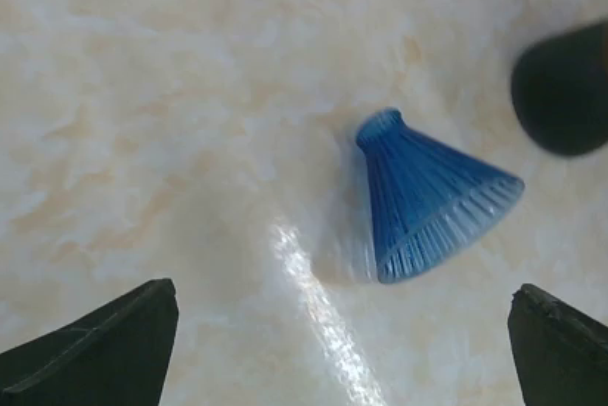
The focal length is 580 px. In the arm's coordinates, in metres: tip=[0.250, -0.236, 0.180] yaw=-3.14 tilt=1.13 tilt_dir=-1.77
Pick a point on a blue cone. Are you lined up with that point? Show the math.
Blue cone: at (437, 198)
Going straight down, the gripper lands at: (217, 328)
Offset right in the image ≈ 0.094 m
Offset up in the image ≈ 0.063 m
Image right, in the arm's axes = (cos(yaw), sin(yaw)) = (cos(-3.14), sin(-3.14)) = (-1.000, -0.002)
Image up, in the arm's axes = (-sin(yaw), cos(yaw)) = (0.002, -1.000)
Move = offset right × image right + offset up × image up = 0.094 × (-1.000, -0.002) + 0.063 × (0.002, -1.000) = (-0.094, -0.063) m
Target = tip + move = (0.250, -0.236) + (-0.094, -0.063) = (0.156, -0.299) m
Distance to move = √((-0.094)² + (-0.063)²) = 0.113 m
Lined up (within 0.02 m)? 0.113 ≥ 0.02, so no
